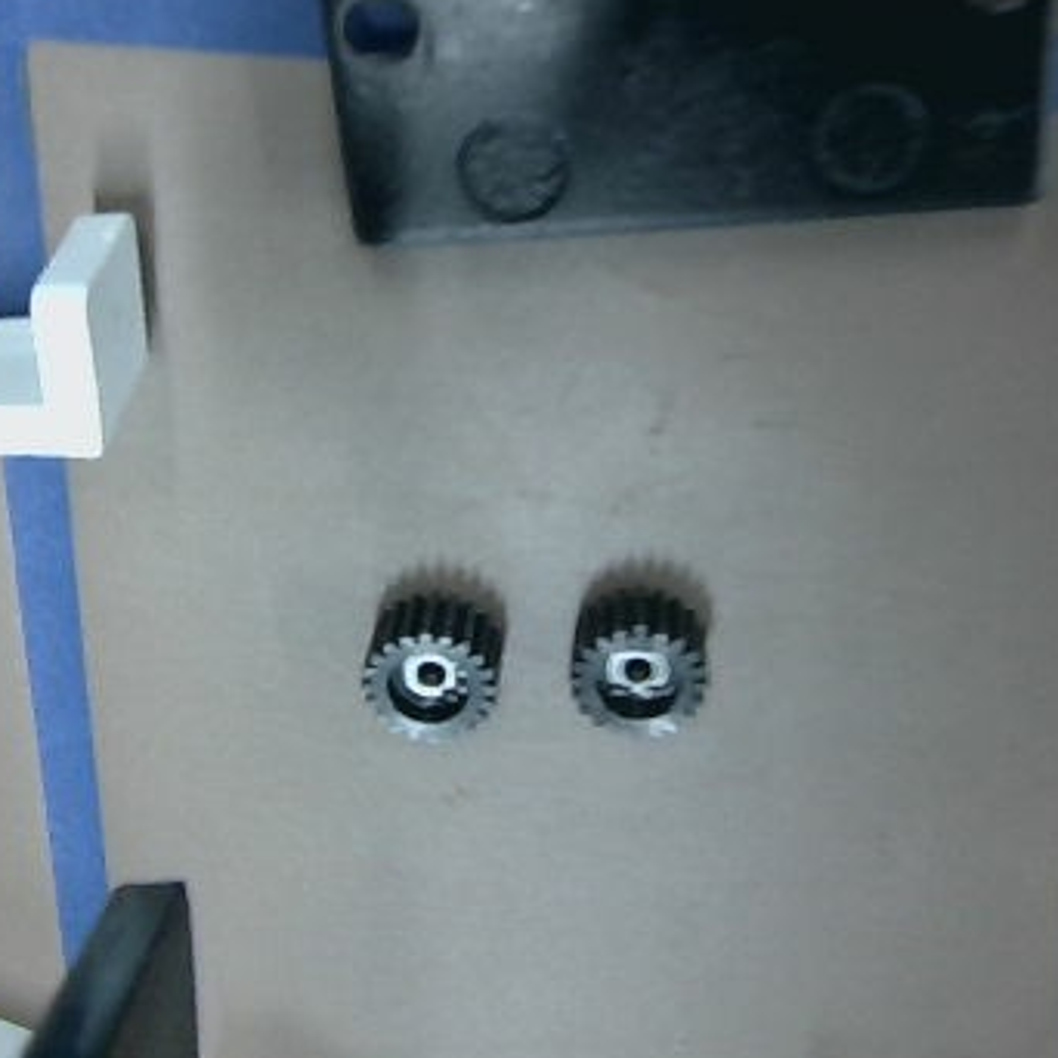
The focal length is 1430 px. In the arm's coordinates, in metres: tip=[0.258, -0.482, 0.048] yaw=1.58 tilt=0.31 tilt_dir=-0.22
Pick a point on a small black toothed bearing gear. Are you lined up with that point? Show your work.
Small black toothed bearing gear: pixel (434, 648)
Where the gripper would land: (622, 597)
Offset right in the picture ≈ -0.028 m
Offset up in the picture ≈ -0.006 m
Picture right, in the arm's axes = (cos(yaw), sin(yaw)) = (cos(1.58), sin(1.58)) = (-0.009, 1.000)
Picture up, in the arm's axes = (-sin(yaw), cos(yaw)) = (-1.000, -0.009)
Move = offset right × picture right + offset up × picture up = -0.028 × (-0.009, 1.000) + (-0.006) × (-1.000, -0.009) = (0.006, -0.028) m
Target = tip + move = (0.258, -0.482) + (0.006, -0.028) = (0.264, -0.510) m
Distance to move = √(0.006² + (-0.028)²) = 0.029 m
Lined up (within 0.02 m)? 0.029 ≥ 0.02, so no
